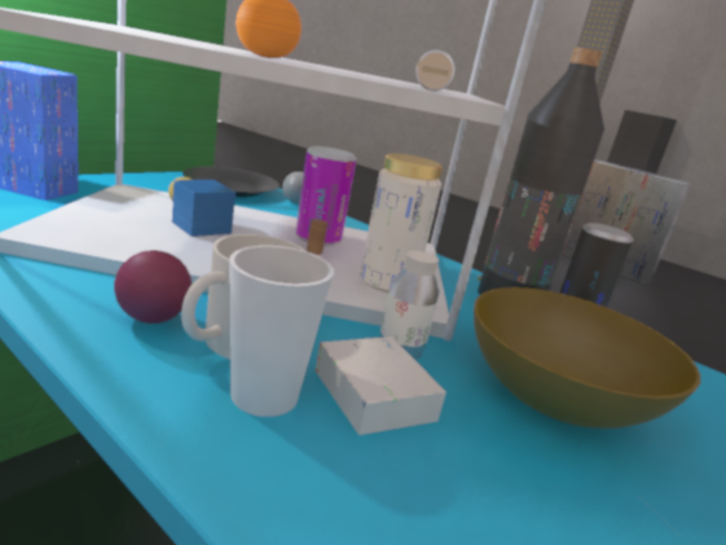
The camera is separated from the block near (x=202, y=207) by 26 inches.
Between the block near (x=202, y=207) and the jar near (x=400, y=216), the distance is 10 inches.
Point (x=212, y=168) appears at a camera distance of 40 inches.
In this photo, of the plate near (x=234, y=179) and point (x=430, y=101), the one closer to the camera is point (x=430, y=101).
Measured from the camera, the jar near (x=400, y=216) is 23 inches away.
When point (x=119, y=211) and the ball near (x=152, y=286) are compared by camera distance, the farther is point (x=119, y=211).
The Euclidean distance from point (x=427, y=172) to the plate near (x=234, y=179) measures 22 inches.
